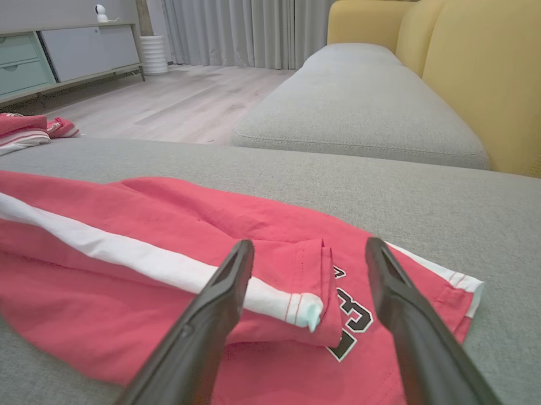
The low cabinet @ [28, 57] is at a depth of 75.5 inches.
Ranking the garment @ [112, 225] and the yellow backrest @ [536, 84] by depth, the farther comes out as the yellow backrest.
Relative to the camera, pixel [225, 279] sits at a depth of 3.4 inches.
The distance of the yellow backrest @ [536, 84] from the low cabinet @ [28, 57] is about 101.2 inches.
